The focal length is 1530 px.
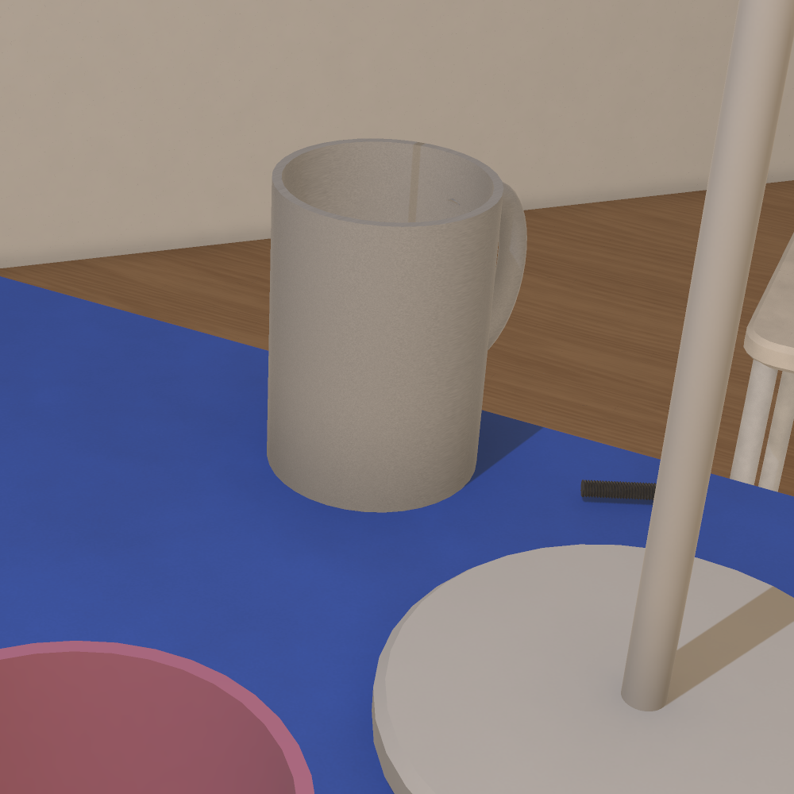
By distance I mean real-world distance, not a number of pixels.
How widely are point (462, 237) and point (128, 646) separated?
0.21 meters

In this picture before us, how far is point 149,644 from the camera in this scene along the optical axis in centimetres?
43.1

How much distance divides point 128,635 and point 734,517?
0.665ft

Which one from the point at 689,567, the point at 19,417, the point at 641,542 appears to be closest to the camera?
the point at 689,567

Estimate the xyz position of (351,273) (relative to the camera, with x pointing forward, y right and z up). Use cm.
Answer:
(45.4, -1.4, 3.7)

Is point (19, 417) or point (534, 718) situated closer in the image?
point (534, 718)

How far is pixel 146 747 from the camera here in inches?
11.10

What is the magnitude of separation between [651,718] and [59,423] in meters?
0.24

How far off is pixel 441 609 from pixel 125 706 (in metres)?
0.16

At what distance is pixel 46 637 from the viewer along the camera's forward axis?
1.415 ft

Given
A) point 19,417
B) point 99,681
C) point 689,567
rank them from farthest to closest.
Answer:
point 19,417
point 689,567
point 99,681

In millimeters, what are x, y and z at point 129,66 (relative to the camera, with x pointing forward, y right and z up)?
(2633, -460, 570)

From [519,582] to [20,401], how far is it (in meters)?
0.20

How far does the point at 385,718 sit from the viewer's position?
15.40 inches

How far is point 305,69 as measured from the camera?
276.1cm

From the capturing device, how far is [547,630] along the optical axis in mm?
425

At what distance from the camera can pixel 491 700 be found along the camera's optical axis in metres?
0.40

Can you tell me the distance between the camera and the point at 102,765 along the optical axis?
286mm

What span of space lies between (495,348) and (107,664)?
2.31 meters

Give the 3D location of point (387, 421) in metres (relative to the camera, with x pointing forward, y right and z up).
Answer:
(0.478, -0.003, -0.008)

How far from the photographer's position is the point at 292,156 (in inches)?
19.23

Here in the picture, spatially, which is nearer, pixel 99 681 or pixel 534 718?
pixel 99 681
